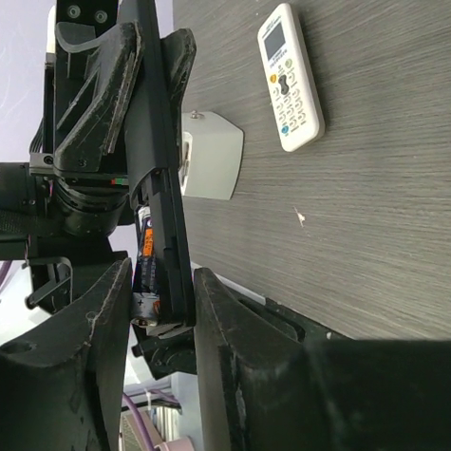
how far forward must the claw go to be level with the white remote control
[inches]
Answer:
10.1
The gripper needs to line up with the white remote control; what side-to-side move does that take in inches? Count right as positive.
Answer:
4.3
